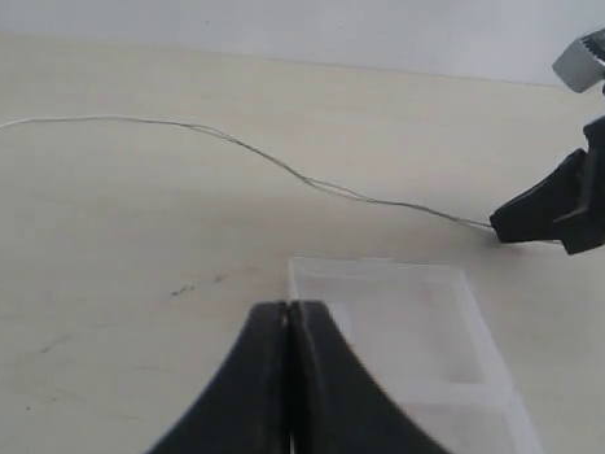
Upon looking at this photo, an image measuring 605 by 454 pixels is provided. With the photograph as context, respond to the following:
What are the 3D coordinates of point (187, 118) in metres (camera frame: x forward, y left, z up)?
(0.548, 0.101, 0.094)

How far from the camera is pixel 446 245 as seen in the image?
451mm

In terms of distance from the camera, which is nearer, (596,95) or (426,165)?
(426,165)

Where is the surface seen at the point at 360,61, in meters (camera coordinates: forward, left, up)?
(0.677, -0.063, 0.178)

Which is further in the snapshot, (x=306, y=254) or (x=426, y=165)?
(x=426, y=165)

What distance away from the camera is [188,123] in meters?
0.54

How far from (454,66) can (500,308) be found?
1.180ft

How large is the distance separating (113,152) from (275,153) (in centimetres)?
12.9

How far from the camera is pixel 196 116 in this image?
554 millimetres

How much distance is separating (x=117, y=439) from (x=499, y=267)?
267 mm

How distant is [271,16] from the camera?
0.64 meters

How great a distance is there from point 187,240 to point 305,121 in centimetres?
20.1

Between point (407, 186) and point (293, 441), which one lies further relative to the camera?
point (407, 186)

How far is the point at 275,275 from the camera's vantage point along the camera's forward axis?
15.84 inches

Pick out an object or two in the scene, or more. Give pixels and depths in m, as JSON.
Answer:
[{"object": "case", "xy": [413, 324], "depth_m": 0.384}]

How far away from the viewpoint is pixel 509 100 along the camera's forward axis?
0.66 metres

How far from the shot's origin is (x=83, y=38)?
25.58 inches

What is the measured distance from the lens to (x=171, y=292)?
380 mm
